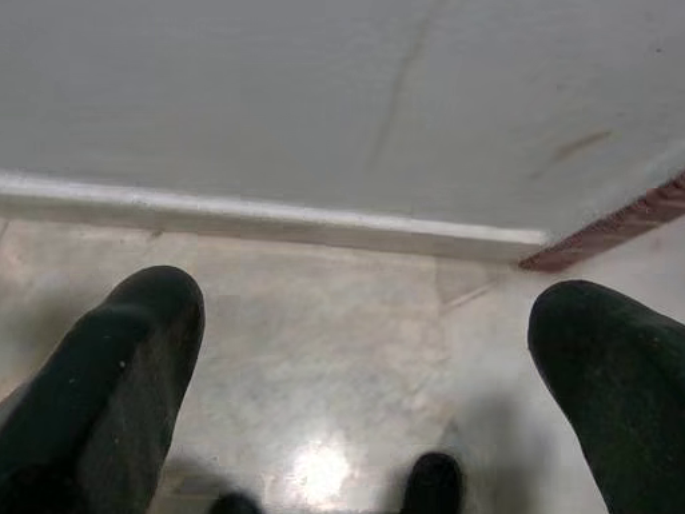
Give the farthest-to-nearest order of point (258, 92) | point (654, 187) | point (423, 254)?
point (423, 254) → point (654, 187) → point (258, 92)

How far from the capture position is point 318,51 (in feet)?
1.15

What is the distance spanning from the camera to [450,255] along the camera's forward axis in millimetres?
744

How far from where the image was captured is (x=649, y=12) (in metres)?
0.31

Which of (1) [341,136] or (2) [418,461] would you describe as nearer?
(1) [341,136]

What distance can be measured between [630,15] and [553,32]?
42mm

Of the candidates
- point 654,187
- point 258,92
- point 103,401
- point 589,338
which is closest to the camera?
point 103,401

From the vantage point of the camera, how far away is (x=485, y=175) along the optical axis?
1.671 ft

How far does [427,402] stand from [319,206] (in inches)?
11.70

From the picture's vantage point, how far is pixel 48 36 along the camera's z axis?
342mm

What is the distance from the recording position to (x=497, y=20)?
32.1 cm

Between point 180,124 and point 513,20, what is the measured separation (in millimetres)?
261

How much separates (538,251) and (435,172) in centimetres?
28.2

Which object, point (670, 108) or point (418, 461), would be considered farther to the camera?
point (418, 461)

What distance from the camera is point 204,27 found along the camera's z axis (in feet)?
1.08

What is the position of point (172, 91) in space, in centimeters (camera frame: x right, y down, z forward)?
(-12.4, -12.1, 39.4)

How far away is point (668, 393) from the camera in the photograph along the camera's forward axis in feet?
0.22

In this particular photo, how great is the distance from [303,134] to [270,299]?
29.3 cm

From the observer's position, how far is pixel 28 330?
601mm

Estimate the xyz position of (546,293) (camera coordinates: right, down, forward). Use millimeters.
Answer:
(37, 7, 100)

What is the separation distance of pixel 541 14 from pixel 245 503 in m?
0.56

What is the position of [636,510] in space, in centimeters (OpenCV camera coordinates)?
(4.1, 3.5, 7.6)

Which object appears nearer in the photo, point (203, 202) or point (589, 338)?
point (589, 338)
